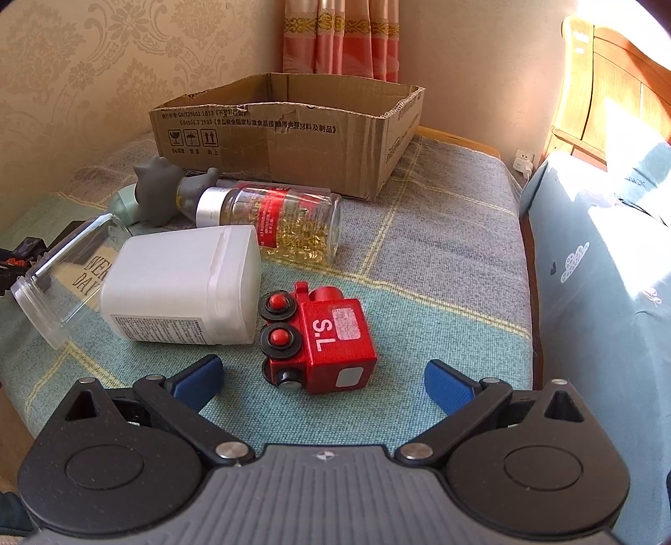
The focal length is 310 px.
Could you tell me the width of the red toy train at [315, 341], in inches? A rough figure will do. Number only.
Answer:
2
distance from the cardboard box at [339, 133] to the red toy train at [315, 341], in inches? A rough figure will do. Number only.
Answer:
7
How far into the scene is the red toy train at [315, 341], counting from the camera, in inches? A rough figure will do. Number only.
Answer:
5
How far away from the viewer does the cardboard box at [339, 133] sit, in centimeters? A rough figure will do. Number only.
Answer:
22
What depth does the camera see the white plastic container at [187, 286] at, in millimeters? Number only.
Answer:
137
